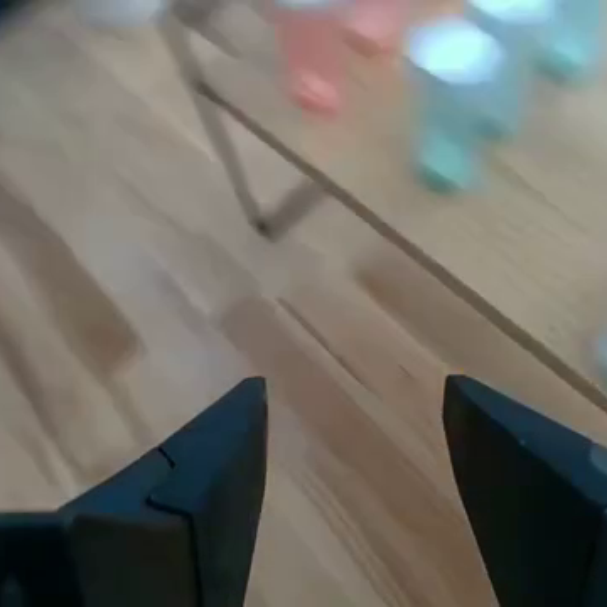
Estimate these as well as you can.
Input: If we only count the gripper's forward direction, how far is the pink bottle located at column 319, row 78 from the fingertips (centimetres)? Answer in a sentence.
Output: The forward offset of the pink bottle located at column 319, row 78 from the gripper's fingertips along the gripper's axis is 19.5 centimetres.
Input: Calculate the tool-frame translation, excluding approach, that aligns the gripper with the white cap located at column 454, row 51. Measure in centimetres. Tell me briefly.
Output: Shift 3.5 centimetres right and 7.1 centimetres up.
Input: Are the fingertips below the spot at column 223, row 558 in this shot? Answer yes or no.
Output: No.
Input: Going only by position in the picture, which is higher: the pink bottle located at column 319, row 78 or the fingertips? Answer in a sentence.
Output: The pink bottle located at column 319, row 78 is higher in the picture.
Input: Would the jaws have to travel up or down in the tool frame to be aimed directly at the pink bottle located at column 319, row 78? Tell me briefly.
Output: It's up in the gripper's frame.
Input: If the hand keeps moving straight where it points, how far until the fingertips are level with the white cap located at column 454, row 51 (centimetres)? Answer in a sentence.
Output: The fingertips would draw even with the white cap located at column 454, row 51 after a forward move of 9.8 centimetres.
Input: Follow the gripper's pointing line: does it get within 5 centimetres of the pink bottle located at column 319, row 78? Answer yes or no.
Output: no
